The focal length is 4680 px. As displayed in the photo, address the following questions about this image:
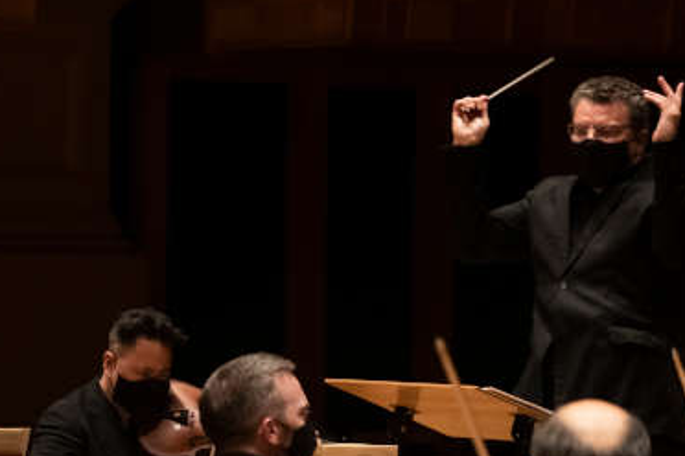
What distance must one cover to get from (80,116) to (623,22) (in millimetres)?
2093

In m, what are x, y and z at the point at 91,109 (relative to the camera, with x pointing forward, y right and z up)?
(17.40, -0.93, 0.44)

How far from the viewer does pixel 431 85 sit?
60.5 ft

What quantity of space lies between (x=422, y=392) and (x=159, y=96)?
6700 millimetres

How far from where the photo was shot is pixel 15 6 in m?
15.6

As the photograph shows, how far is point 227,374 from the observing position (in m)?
8.67

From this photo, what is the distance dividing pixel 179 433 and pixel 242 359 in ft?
10.3

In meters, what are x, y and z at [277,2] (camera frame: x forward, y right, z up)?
(16.37, -0.23, 0.79)

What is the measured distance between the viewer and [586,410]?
250 inches

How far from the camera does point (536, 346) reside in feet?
38.3

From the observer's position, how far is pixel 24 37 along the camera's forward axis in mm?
17193

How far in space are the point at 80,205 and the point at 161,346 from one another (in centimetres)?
575

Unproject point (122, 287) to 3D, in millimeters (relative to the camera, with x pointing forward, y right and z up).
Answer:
(17284, -811, -221)

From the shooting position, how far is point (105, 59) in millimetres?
17434

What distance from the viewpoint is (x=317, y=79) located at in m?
18.2

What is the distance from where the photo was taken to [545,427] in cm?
634

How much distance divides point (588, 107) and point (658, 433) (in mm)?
817
